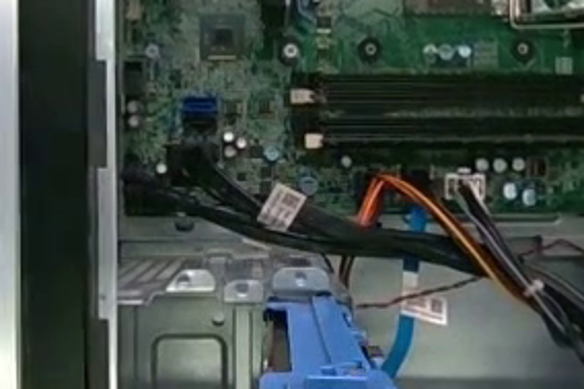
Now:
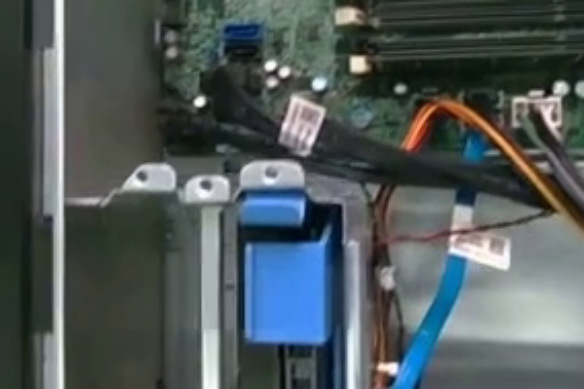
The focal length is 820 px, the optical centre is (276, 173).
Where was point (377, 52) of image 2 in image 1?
[329, 131]
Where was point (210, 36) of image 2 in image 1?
[167, 104]
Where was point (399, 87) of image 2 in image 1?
[345, 160]
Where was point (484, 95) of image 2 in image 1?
[422, 171]
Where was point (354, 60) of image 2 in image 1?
[309, 137]
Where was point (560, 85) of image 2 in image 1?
[481, 162]
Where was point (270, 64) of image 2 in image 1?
[228, 136]
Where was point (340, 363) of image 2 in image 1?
out of view
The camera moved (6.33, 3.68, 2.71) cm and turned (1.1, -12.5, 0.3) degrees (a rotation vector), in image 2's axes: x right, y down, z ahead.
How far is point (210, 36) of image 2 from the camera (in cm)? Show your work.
Match in image 1: (167, 104)
Lens distortion: small
Without the rotation = (167, 104) rotated by (-1.1, 12.5, -0.3) degrees = (346, 120)
Parallax in x = 346 - 210 = 136 px
Pixels from centre = 346 - 276 = 70 px
Depth = (focal length * move right - pixels from centre * move ahead) / parallax = (820 * 6.33 - 70 * 2.71) / 136 = (5190.6 - 189.7) / 136 = 5000.9 / 136 = 36.8 cm
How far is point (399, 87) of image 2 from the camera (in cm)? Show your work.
Match in image 1: (345, 160)
Lens distortion: small
Without the rotation = (345, 160) rotated by (-1.1, 12.5, -0.3) degrees = (532, 175)
Parallax in x = 532 - 399 = 133 px
Pixels from centre = 532 - 276 = 256 px
Depth = (focal length * move right - pixels from centre * move ahead) / parallax = (820 * 6.33 - 256 * 2.71) / 133 = (5190.6 - 693.76) / 133 = 4496.84 / 133 = 33.8 cm
